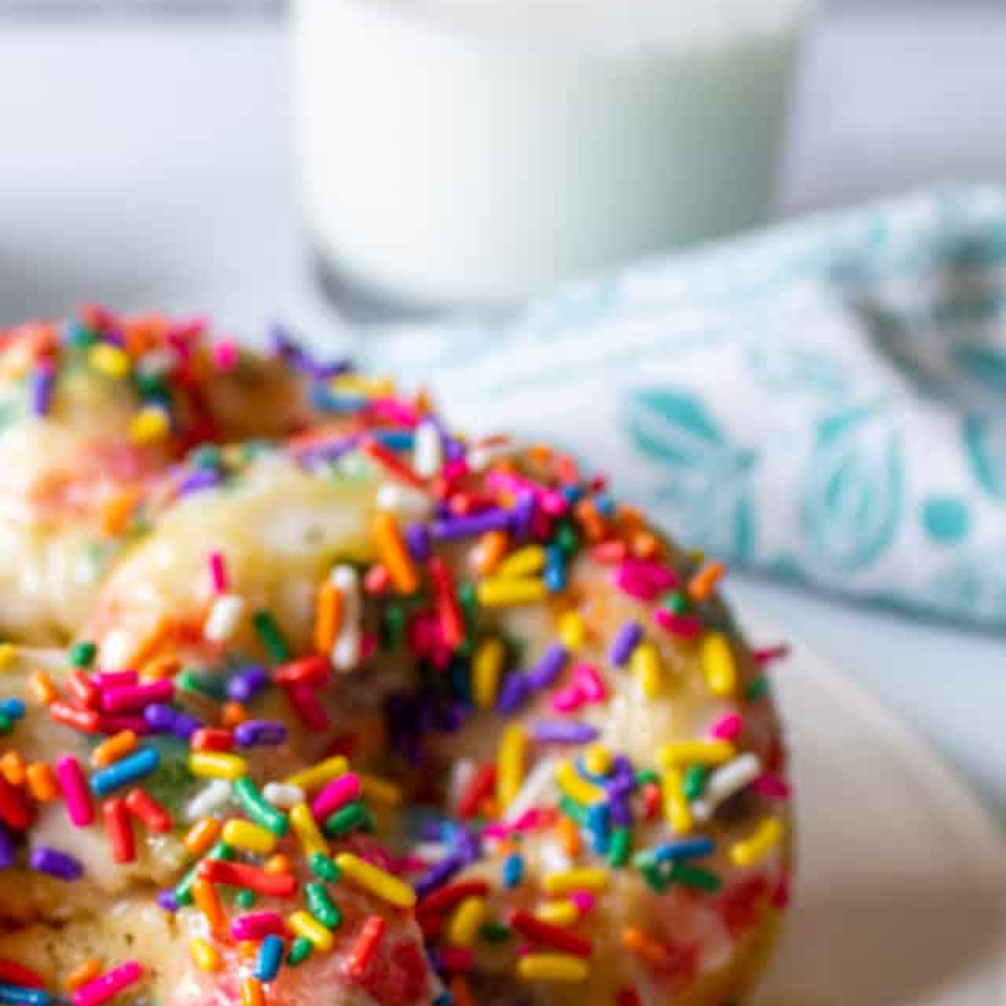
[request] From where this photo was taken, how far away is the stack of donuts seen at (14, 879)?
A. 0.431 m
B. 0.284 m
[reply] A.
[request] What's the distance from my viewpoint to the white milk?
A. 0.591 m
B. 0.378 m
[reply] A.
